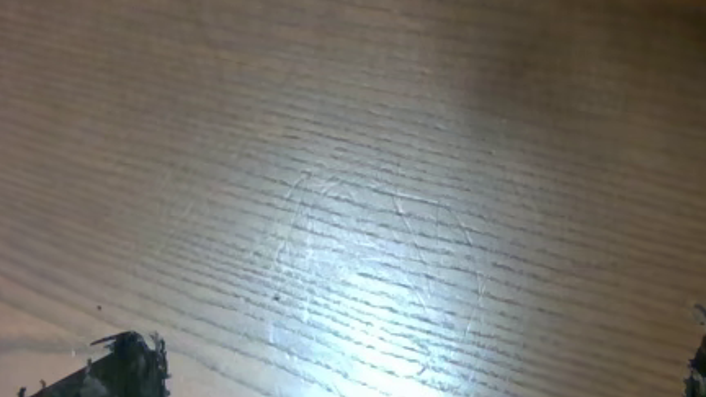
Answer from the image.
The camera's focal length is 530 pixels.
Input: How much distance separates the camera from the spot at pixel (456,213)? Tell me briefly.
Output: The spot at pixel (456,213) lies at roughly 7.2 in from the camera.
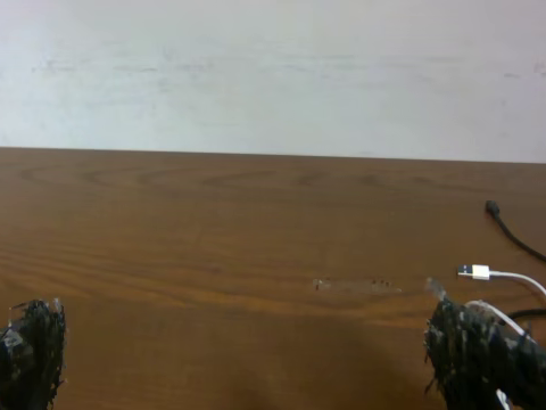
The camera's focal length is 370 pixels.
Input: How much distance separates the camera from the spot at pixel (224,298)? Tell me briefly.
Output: The spot at pixel (224,298) lies at roughly 13.3 in from the camera.
